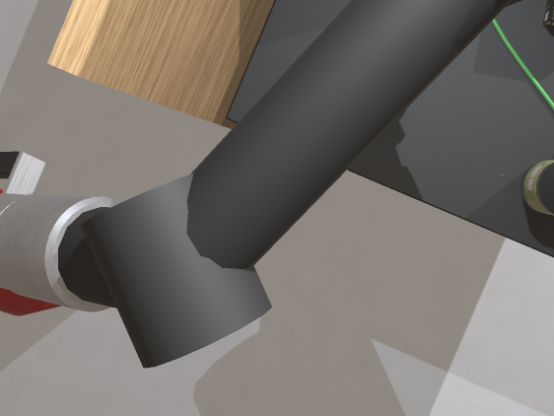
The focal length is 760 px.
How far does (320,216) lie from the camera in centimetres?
168.9

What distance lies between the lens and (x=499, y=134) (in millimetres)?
817

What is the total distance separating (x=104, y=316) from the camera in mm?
1752

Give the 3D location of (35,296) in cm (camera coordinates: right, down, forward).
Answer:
(-13.9, 5.1, 44.9)

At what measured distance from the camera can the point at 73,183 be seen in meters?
1.745

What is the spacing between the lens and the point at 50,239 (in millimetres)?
416

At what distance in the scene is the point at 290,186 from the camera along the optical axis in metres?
0.347

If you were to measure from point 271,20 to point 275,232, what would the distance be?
524mm

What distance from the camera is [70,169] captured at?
5.723ft

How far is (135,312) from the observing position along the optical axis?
36.0cm

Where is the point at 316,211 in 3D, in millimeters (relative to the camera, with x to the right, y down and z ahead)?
(89, 8, 1690)

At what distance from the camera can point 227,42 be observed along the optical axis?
77.4 centimetres

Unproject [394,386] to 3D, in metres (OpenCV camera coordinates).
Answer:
(0.261, 0.395, 1.690)
